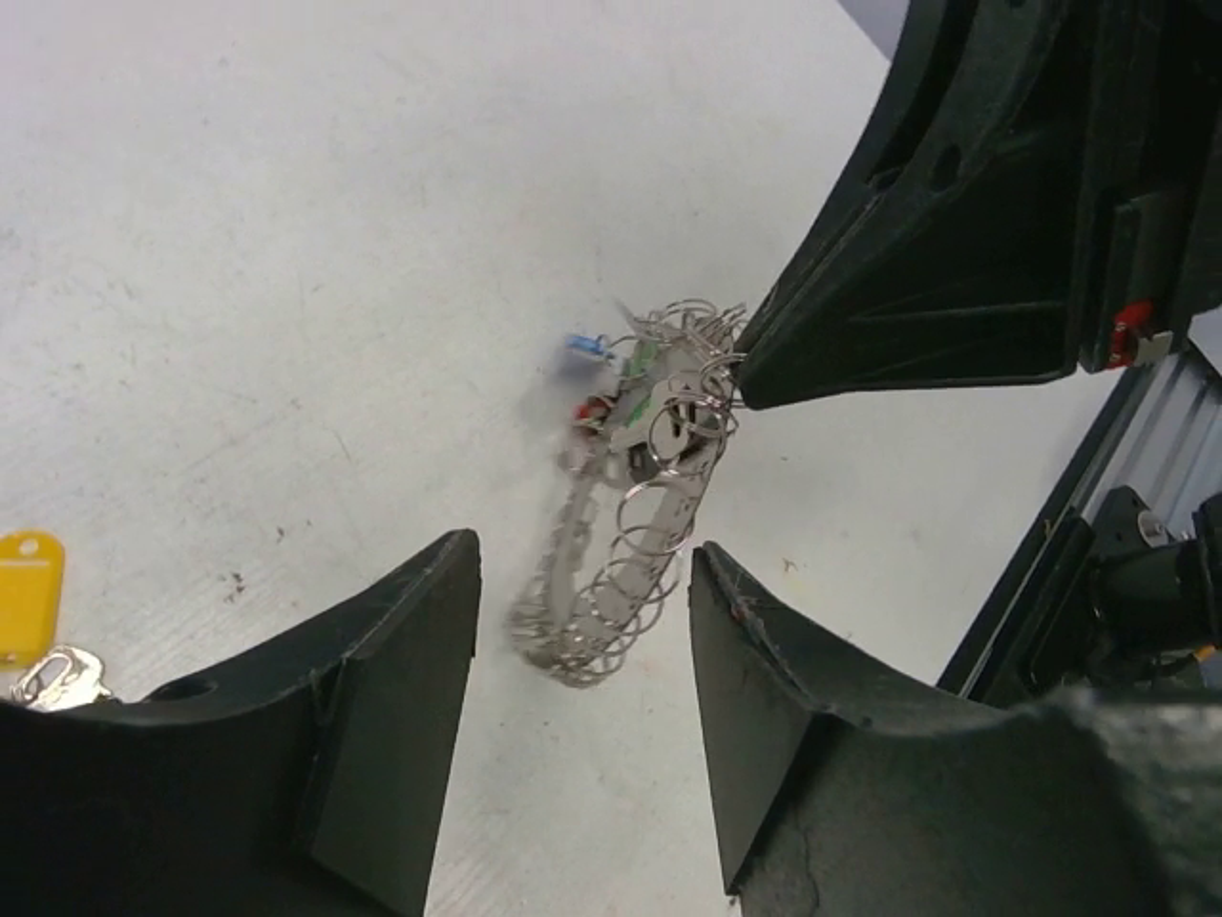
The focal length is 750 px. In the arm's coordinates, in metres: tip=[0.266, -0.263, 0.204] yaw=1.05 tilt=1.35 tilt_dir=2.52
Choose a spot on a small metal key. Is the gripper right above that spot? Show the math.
Small metal key: at (65, 679)
Spot straight below the gripper: (419, 688)
Offset right in the image ≈ -0.122 m
Offset up in the image ≈ -0.007 m
Image right, in the arm's axes = (cos(yaw), sin(yaw)) = (cos(1.05), sin(1.05)) = (0.498, 0.867)
Image up, in the arm's axes = (-sin(yaw), cos(yaw)) = (-0.867, 0.498)
Move = offset right × image right + offset up × image up = -0.122 × (0.498, 0.867) + (-0.007) × (-0.867, 0.498) = (-0.055, -0.109) m
Target = tip + move = (0.266, -0.263) + (-0.055, -0.109) = (0.211, -0.372) m
Distance to move = √((-0.055)² + (-0.109)²) = 0.122 m
Lined up (within 0.02 m)? 0.122 ≥ 0.02, so no
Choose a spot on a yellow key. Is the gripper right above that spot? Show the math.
Yellow key: at (31, 554)
Spot straight below the gripper: (419, 688)
Offset right in the image ≈ -0.143 m
Offset up in the image ≈ 0.034 m
Image right, in the arm's axes = (cos(yaw), sin(yaw)) = (cos(1.05), sin(1.05)) = (0.498, 0.867)
Image up, in the arm's axes = (-sin(yaw), cos(yaw)) = (-0.867, 0.498)
Move = offset right × image right + offset up × image up = -0.143 × (0.498, 0.867) + 0.034 × (-0.867, 0.498) = (-0.101, -0.107) m
Target = tip + move = (0.266, -0.263) + (-0.101, -0.107) = (0.165, -0.370) m
Distance to move = √((-0.101)² + (-0.107)²) = 0.147 m
Lined up (within 0.02 m)? 0.147 ≥ 0.02, so no
